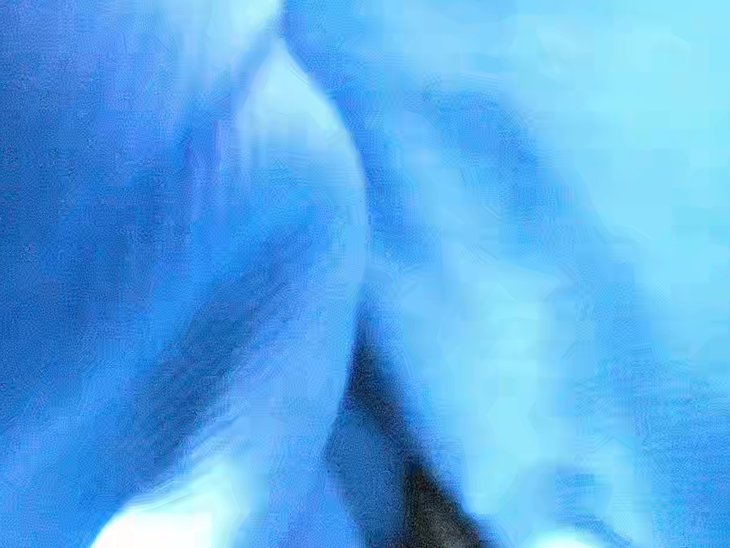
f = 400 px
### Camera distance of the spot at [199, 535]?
2.6 inches

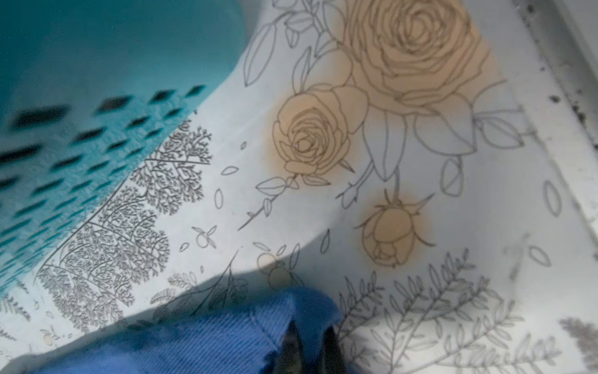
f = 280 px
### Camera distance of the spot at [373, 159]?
3.4 inches

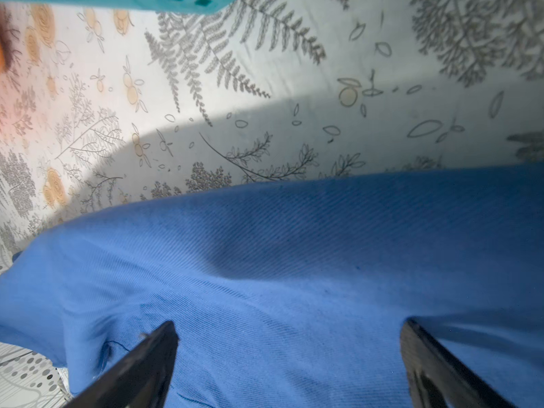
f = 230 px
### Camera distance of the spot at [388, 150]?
3.6 inches

